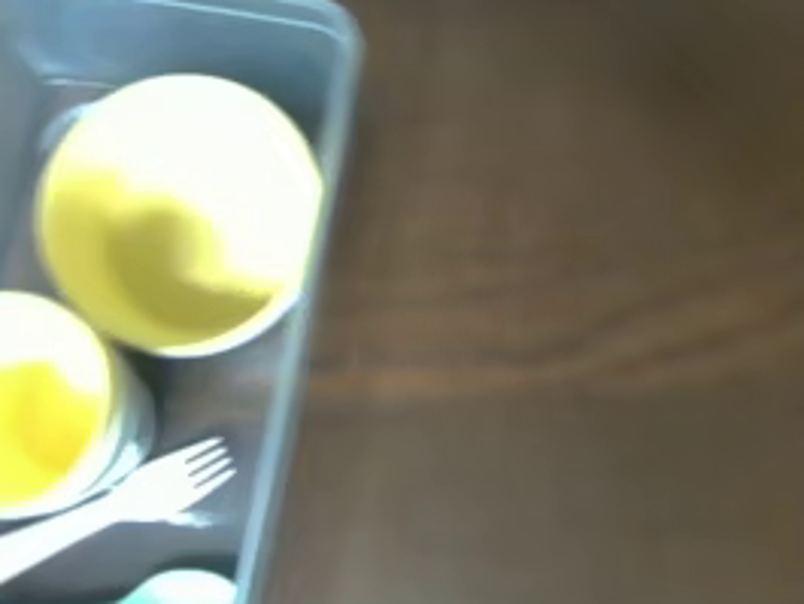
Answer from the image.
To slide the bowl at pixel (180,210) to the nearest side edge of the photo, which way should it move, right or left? left
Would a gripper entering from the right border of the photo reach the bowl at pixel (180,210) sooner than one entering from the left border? no
